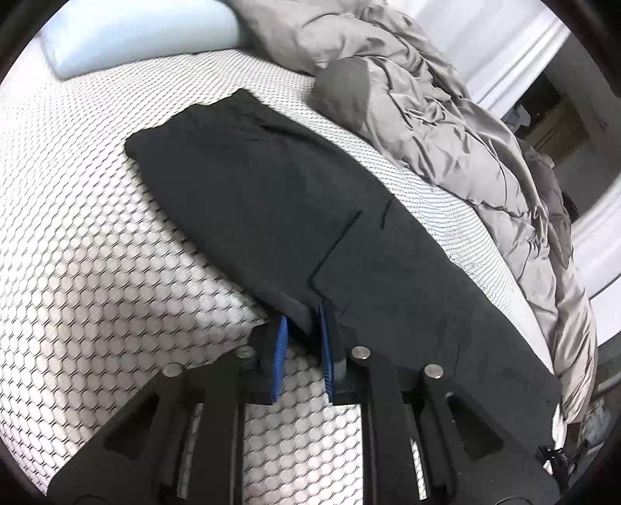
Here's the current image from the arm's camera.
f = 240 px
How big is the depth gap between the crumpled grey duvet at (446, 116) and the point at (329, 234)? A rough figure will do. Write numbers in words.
Ten inches

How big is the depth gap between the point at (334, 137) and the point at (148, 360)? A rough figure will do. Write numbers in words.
Eight inches

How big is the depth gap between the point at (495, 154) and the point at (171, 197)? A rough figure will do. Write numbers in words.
Eleven inches

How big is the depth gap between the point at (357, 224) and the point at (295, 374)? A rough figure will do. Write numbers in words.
Two inches

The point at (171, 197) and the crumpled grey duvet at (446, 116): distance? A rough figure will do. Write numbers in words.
Twenty-two inches

